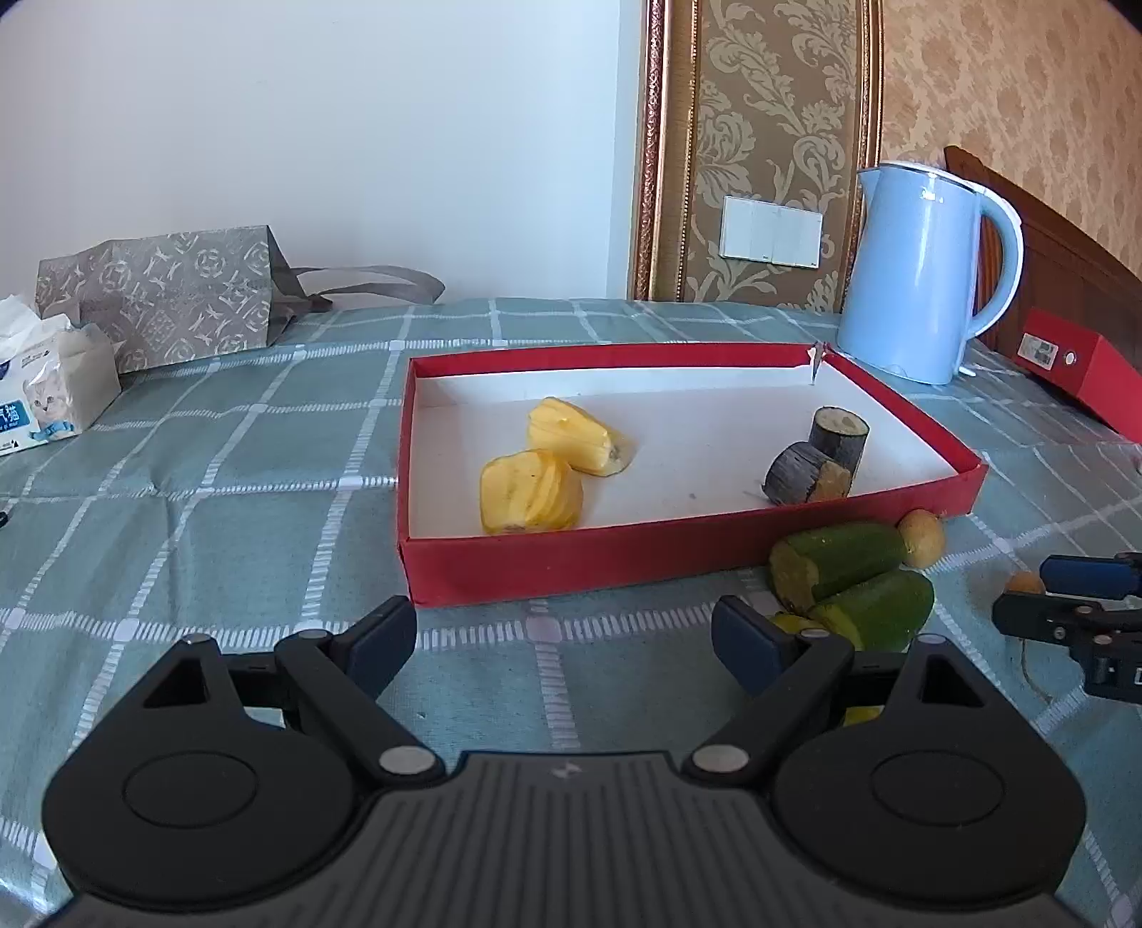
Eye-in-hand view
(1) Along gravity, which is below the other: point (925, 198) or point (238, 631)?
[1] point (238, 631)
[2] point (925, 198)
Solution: [1]
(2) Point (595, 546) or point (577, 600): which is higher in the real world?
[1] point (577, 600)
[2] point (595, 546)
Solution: [2]
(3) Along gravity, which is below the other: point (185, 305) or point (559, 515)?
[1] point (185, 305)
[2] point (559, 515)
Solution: [2]
